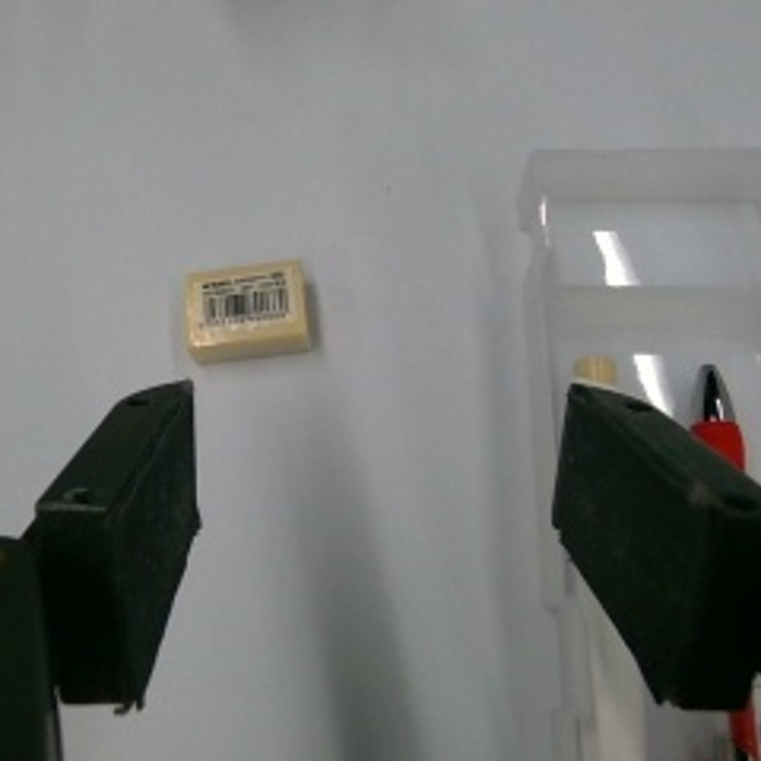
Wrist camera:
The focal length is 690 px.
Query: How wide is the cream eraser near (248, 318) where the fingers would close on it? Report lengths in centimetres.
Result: 3.1 centimetres
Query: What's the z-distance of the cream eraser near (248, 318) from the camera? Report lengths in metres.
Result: 0.183 metres
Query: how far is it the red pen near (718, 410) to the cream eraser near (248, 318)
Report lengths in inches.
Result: 4.7 inches
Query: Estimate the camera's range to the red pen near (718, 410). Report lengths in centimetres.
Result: 16.7 centimetres
